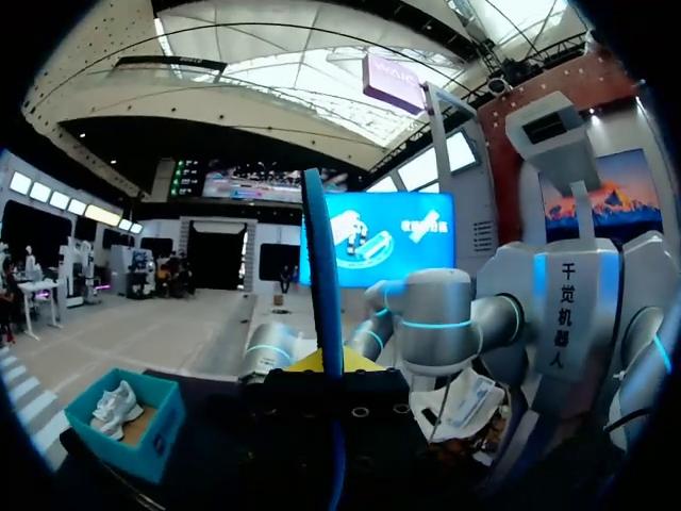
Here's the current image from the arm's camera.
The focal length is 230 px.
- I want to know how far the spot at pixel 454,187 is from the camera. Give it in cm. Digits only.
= 266.2
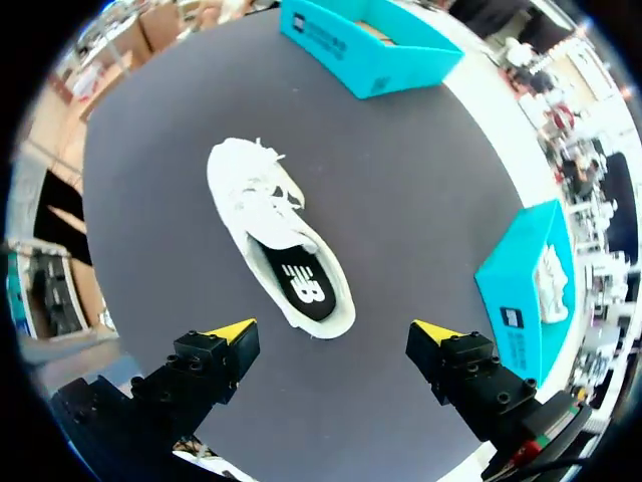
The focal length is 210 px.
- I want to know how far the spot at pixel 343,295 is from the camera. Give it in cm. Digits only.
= 23.0
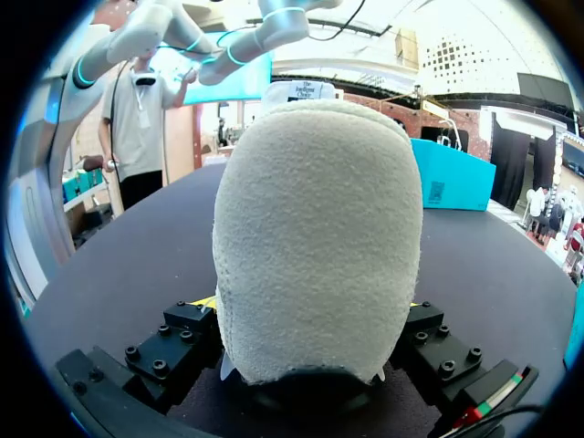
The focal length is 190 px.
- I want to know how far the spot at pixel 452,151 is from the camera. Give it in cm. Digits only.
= 29.5
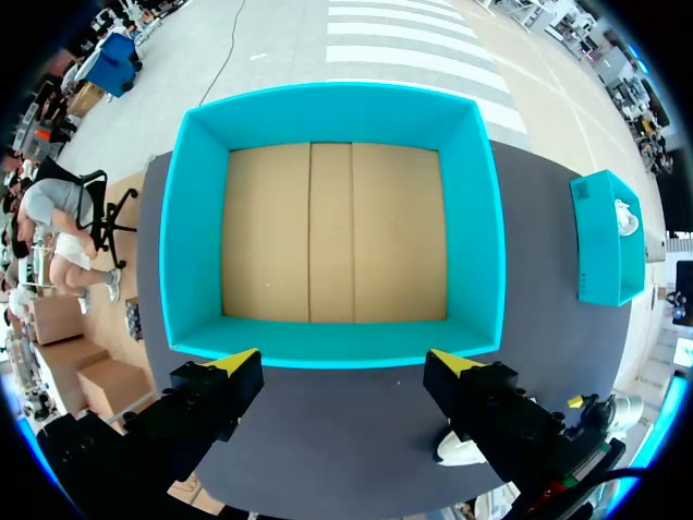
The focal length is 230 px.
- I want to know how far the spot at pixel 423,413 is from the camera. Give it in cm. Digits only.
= 33.4
